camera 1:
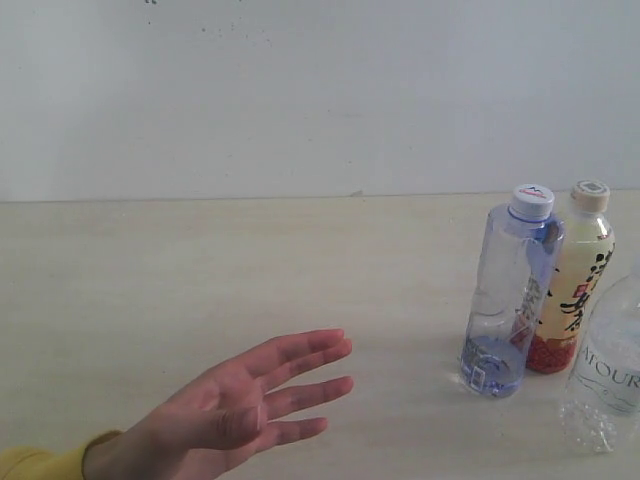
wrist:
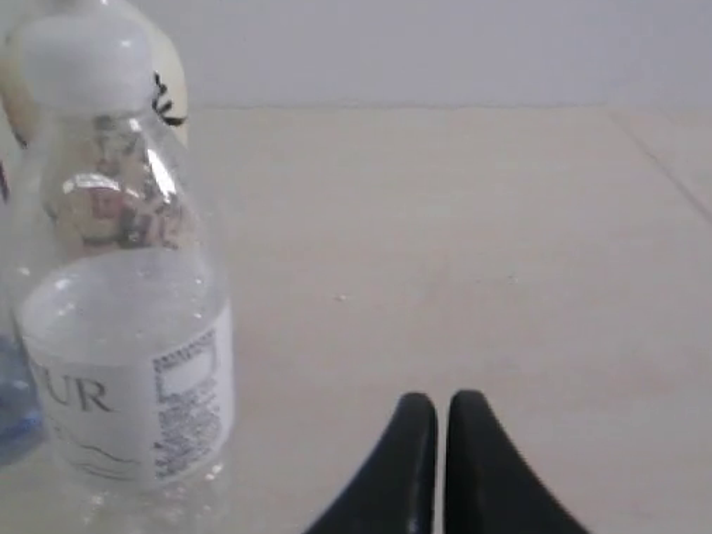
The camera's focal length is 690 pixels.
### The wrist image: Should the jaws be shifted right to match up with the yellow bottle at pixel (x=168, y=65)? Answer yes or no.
No.

